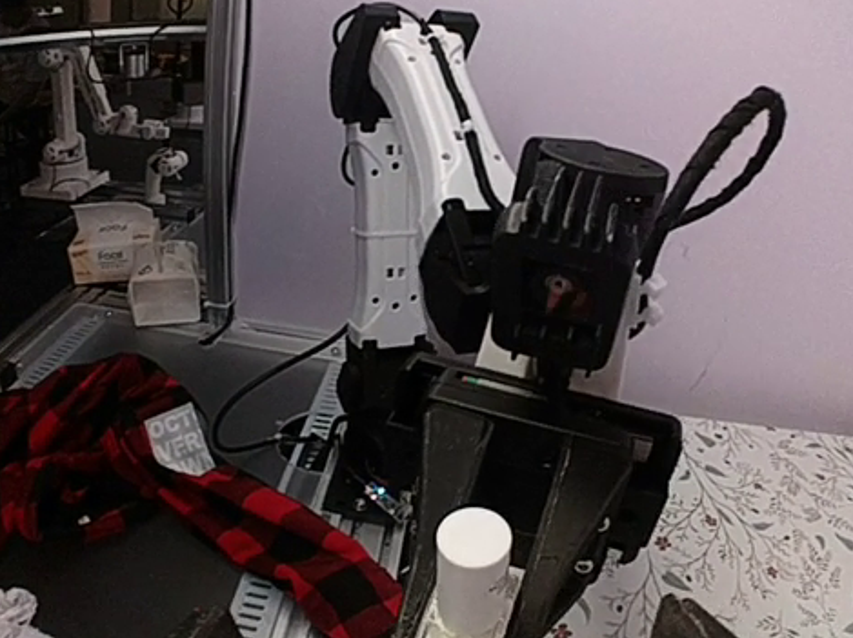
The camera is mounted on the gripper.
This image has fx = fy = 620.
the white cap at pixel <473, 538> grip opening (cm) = 1.4
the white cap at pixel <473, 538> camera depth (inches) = 4.8
